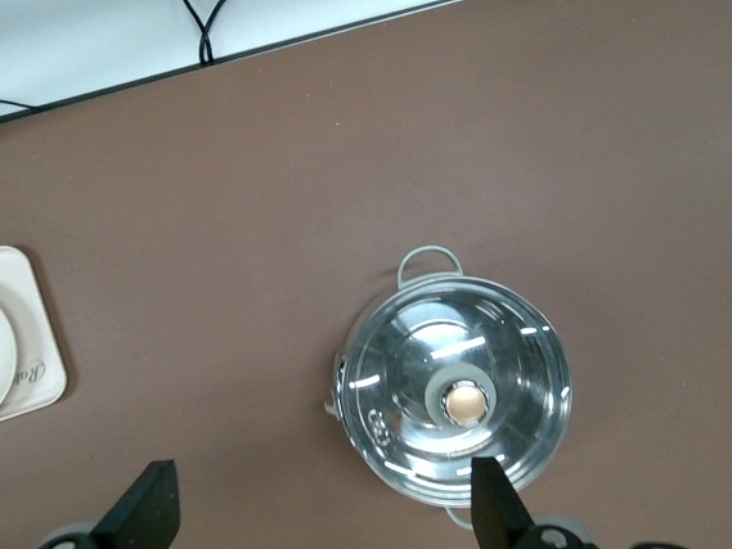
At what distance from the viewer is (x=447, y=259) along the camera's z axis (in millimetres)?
651

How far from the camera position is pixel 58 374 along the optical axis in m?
0.645

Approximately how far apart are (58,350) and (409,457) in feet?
1.572

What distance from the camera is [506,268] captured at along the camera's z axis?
65.0cm

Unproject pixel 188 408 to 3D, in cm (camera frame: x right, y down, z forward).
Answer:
(-23.4, 17.6, 64.6)

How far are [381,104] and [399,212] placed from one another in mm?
145

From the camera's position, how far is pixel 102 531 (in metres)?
0.111

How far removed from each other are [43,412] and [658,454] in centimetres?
81.0

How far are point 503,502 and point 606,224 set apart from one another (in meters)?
0.614

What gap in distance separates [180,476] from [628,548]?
58.9 centimetres

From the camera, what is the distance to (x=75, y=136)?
66.1 cm

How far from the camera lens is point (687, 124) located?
656mm

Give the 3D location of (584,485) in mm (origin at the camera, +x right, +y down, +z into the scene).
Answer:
(283, 274, 638)

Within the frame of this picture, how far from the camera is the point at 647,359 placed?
0.644m

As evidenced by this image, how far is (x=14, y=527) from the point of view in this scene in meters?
0.640

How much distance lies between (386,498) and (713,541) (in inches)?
16.64

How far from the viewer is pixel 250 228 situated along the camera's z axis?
0.654 meters

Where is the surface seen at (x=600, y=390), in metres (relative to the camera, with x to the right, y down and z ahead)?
(0.303, 0.150, 0.643)
